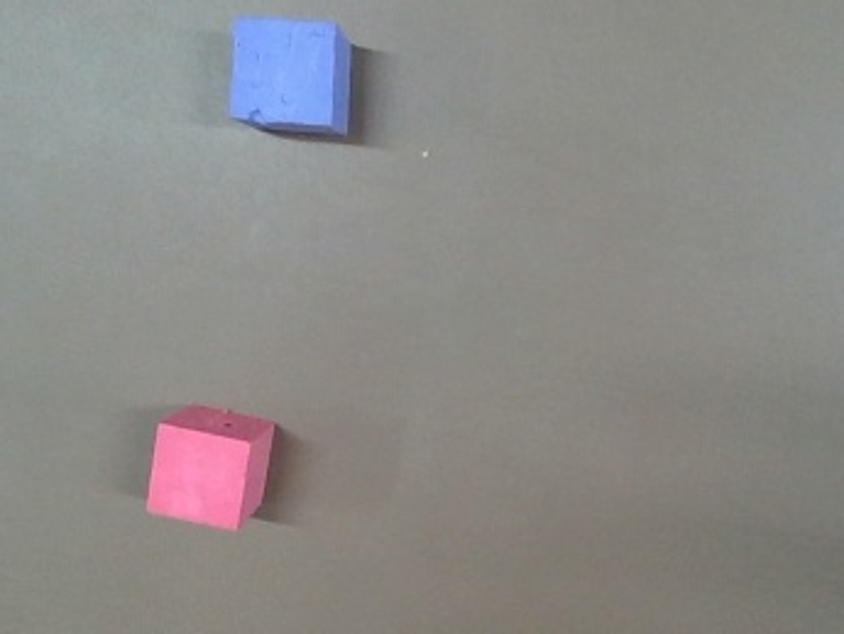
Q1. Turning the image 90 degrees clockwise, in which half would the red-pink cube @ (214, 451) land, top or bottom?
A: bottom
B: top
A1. B

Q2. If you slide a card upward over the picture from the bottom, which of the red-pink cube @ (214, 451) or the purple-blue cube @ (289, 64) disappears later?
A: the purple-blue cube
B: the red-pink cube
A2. A

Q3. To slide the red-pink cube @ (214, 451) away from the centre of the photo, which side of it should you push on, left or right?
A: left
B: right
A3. B

